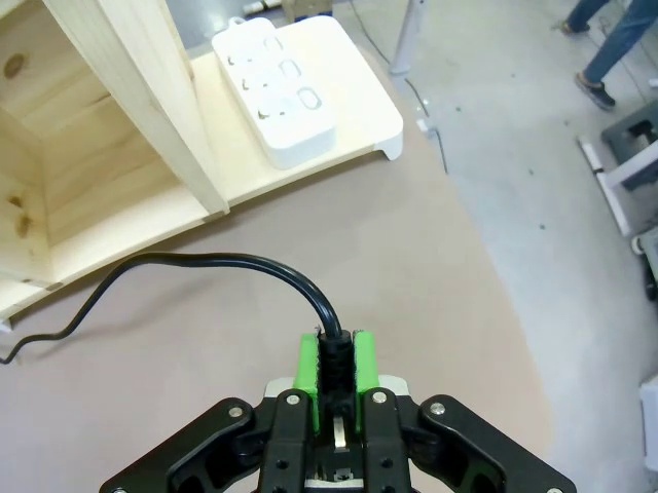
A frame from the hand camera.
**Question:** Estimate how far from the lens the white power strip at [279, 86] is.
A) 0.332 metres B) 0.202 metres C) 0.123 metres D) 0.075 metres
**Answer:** A

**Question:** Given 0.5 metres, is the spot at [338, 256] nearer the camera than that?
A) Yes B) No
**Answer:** A

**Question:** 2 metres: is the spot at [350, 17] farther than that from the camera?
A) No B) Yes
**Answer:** A

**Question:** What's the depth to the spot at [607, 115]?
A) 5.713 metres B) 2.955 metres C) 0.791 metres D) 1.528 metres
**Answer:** D

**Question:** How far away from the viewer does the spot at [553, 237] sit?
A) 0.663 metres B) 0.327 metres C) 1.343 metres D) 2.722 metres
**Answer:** C

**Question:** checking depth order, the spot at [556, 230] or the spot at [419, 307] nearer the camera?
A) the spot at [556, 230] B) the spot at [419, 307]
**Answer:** B

